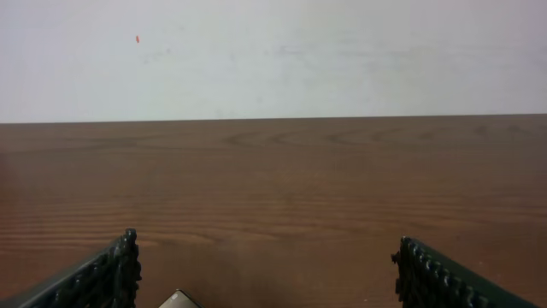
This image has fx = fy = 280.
The distance between the lens and pixel (x=480, y=243) is 0.326 m.
The distance of pixel (x=245, y=239) from the white wall at pixel (x=273, y=59) is about 0.389 m.
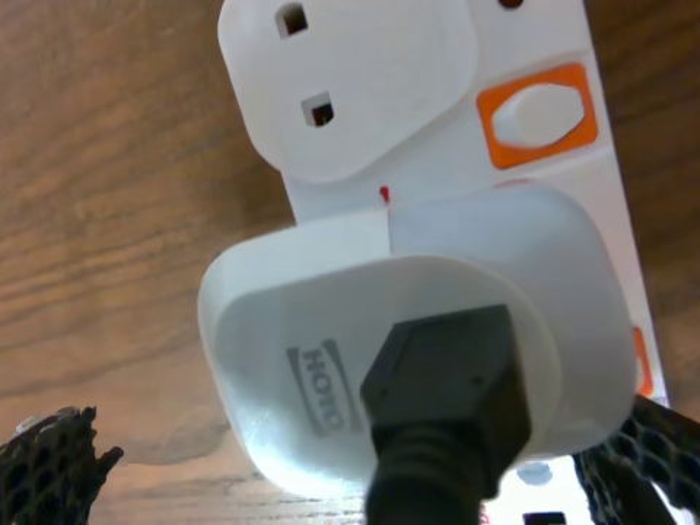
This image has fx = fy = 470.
The distance between the lens and pixel (x=232, y=371) is 0.082 m.
The distance of the orange switch at pixel (x=541, y=118) from the white adapter at pixel (x=286, y=328) is about 0.062 m.
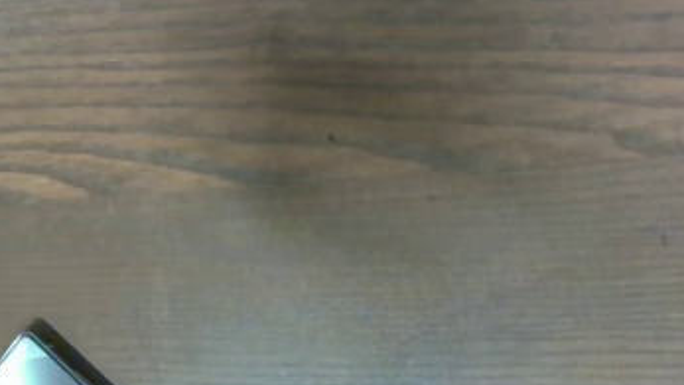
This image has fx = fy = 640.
The distance between the lens and pixel (x=619, y=253) is 0.287 m.
The distance of pixel (x=619, y=253) from pixel (x=414, y=46) is about 0.127 m.
